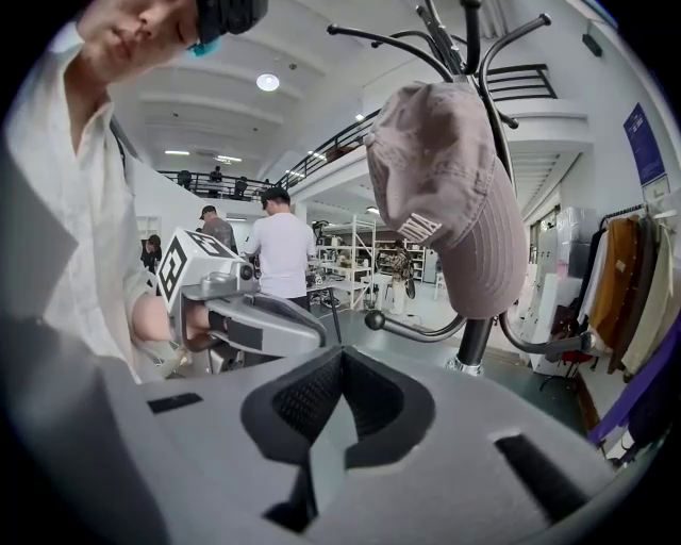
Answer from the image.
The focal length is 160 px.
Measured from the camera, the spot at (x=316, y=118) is 141 inches away.
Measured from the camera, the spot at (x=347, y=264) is 127 inches away.
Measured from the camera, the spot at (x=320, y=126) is 153 inches away.
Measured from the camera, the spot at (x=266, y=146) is 225 inches away.
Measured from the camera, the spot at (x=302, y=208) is 162 inches away.
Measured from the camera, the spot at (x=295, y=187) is 154 inches away.
